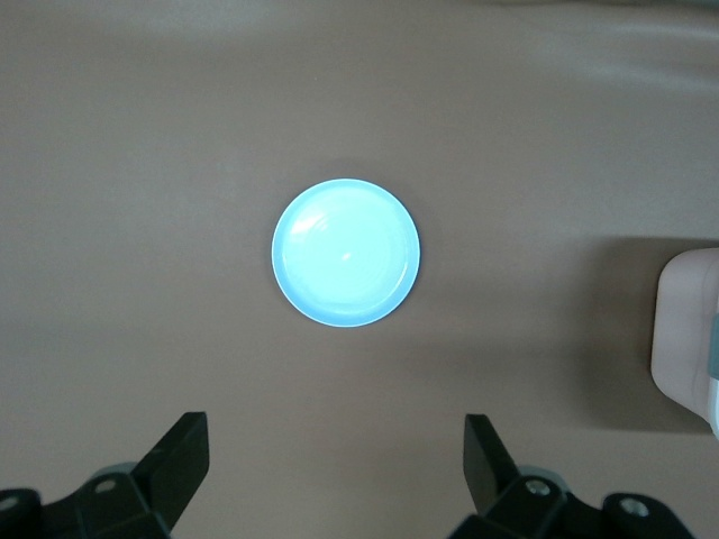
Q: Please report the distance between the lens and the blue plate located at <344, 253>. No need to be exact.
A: 22 inches.
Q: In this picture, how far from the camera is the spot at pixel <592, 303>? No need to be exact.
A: 22 inches.
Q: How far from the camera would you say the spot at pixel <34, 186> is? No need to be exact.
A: 22 inches.
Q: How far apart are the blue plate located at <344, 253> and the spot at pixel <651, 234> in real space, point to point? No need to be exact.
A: 16 inches.
